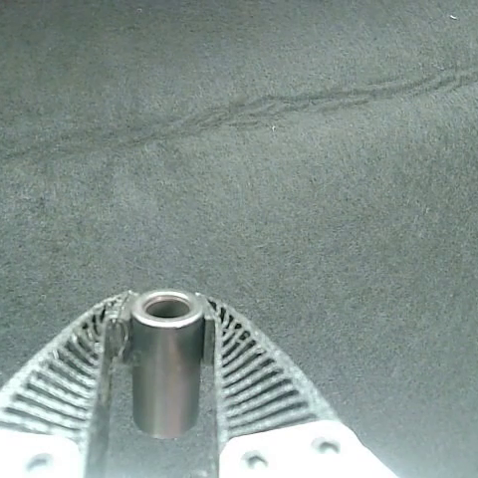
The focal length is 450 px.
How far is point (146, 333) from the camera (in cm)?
11.5
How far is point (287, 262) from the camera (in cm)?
23.4
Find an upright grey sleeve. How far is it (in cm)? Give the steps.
Location: (166, 373)
Endpoints: (156, 437), (168, 289)
Size in the image = √((168 − 156)² + (437 − 289)²) = 148 px
True size ≈ 4.3 cm
Depth = focal length × true size ÷ size in the image = 450 × 4.3 ÷ 148 = 13.1 cm
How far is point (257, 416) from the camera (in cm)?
8.7
